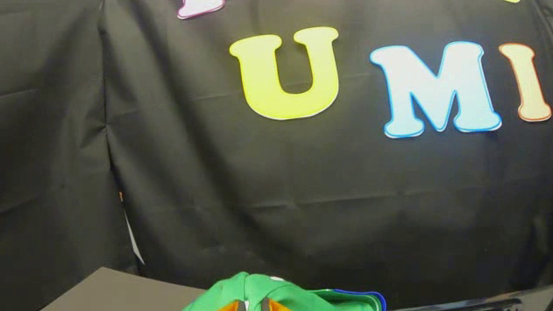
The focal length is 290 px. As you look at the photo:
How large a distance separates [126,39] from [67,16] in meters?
0.287

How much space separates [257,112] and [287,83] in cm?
13.5

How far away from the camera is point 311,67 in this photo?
82.5 centimetres

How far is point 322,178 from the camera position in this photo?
0.820 metres

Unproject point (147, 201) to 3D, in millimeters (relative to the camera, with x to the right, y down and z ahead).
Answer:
(-426, 168, 872)

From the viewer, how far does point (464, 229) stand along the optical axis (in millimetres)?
727

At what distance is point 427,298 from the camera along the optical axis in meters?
0.764

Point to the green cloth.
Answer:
(303, 301)

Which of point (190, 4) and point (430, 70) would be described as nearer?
point (430, 70)

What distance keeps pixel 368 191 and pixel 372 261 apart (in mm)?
256

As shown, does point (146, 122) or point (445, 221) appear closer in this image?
point (445, 221)

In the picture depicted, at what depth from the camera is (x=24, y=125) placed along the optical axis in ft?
1.953

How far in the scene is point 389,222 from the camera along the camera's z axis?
2.543ft

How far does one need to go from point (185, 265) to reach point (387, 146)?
805mm

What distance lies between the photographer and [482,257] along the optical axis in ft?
2.361

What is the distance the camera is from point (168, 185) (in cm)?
88.7

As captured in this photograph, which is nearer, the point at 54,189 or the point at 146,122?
the point at 54,189

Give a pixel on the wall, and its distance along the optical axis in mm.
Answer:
(303,195), 835 mm

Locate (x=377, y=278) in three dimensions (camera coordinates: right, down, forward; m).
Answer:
(0.329, 0.434, 0.794)
